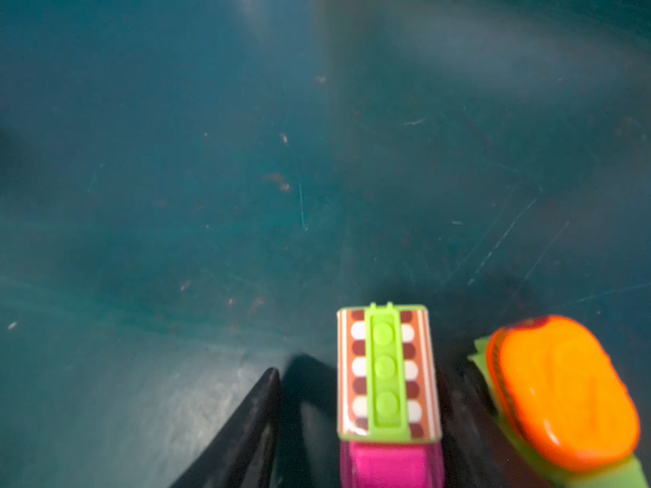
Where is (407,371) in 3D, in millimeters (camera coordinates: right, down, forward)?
(21, 29, 69)

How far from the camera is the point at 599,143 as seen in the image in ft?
0.36

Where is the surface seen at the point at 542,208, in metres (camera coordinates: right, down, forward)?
(0.092, -0.014, 0.106)

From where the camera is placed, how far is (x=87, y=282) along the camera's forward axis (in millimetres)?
134

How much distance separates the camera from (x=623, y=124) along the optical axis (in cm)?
11.0

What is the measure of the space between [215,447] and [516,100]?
0.562ft

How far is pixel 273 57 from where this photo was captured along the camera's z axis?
159mm

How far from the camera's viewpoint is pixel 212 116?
0.498 feet

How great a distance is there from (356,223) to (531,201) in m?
0.08

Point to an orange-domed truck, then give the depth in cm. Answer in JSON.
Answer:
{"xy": [563, 393], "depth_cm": 6.2}

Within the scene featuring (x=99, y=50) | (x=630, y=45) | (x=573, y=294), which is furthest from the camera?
(x=99, y=50)

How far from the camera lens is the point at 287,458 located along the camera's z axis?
9.9 cm

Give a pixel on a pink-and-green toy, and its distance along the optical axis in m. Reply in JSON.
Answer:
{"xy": [388, 371], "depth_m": 0.068}

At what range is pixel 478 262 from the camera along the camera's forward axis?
0.346 ft

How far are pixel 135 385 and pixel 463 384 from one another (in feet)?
0.39

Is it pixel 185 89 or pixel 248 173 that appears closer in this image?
pixel 248 173

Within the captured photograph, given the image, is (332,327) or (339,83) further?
(339,83)

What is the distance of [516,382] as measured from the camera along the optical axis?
2.59 inches

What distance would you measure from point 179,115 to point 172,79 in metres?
0.03
